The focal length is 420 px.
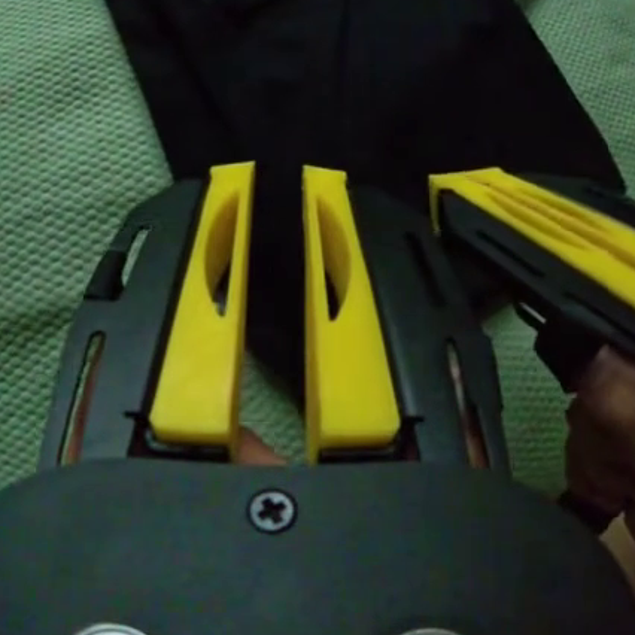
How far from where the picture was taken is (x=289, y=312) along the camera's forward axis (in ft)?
0.915

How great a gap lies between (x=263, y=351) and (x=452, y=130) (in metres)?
0.225

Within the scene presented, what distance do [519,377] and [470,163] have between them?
0.564ft

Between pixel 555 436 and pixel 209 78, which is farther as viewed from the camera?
pixel 555 436

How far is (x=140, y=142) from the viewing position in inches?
10.59

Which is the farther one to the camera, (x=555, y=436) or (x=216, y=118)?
(x=555, y=436)

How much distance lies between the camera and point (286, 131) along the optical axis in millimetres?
287

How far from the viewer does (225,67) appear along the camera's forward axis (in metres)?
0.280

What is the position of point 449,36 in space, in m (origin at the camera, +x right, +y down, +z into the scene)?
(0.121, -0.232, 0.295)

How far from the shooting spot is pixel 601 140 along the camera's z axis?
0.325 m

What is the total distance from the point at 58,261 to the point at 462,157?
0.316m

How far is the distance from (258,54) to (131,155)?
0.437 feet

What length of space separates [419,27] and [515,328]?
10.36 inches

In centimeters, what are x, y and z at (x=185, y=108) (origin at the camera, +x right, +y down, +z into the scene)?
(-9.8, -15.2, 27.2)

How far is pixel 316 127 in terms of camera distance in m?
0.290

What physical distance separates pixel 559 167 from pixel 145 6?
0.389 m

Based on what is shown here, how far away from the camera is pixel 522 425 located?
0.307 m

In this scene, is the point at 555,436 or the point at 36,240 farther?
the point at 555,436

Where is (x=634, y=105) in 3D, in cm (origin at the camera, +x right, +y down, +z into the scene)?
(36.3, -20.4, 35.1)

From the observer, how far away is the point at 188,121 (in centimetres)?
27.3

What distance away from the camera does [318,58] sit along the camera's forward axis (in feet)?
0.968
